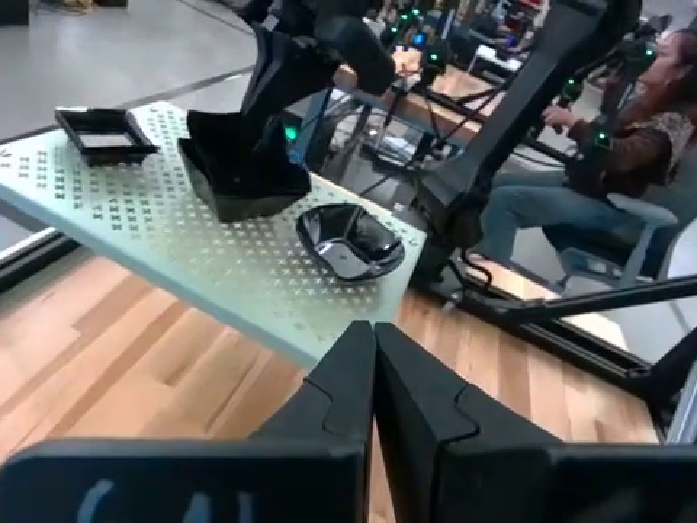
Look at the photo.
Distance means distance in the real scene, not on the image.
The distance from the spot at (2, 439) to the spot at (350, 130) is 2.59 m.
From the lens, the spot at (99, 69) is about 3.06 m away.
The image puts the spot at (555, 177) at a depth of 1.97 m.
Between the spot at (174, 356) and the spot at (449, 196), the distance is 0.38 m.
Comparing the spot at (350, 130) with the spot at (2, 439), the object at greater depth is the spot at (350, 130).
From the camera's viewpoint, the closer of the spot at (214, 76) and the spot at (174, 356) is the spot at (174, 356).
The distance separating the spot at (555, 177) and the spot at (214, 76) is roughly 2.82 m.
